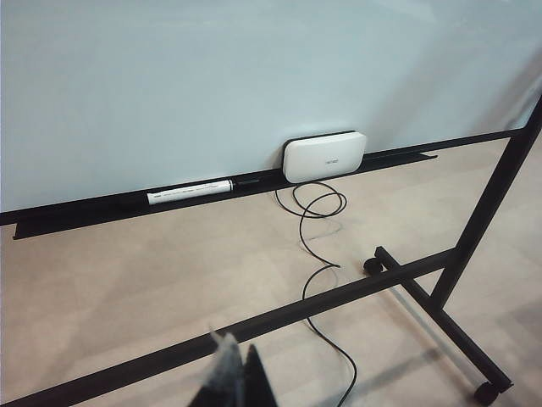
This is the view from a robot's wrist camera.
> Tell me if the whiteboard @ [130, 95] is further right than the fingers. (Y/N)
N
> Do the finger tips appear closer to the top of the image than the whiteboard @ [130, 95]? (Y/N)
N
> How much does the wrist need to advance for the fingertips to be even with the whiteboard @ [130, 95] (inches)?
13.3in
